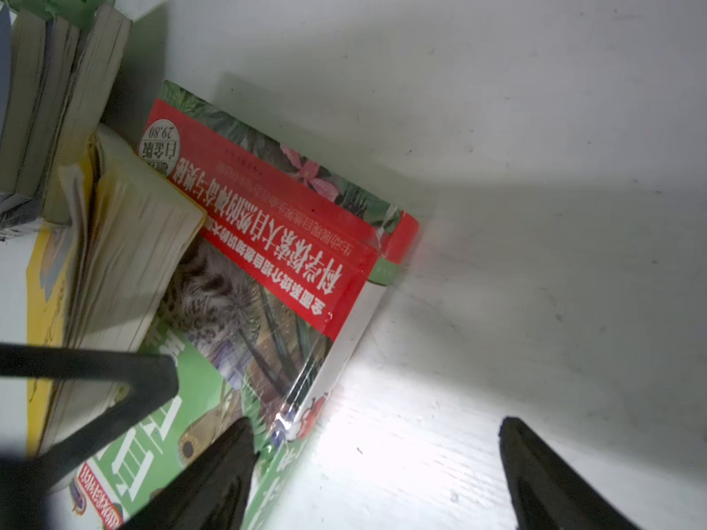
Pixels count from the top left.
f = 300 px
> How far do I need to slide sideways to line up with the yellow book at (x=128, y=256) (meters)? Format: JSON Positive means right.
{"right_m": -0.119}
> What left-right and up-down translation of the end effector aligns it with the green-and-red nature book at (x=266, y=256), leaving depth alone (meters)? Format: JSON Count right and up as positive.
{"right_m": -0.054, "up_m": 0.024}
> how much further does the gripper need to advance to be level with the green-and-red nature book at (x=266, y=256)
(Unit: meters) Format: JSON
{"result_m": 0.071}
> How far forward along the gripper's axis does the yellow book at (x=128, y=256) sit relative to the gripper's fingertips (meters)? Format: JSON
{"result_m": 0.066}
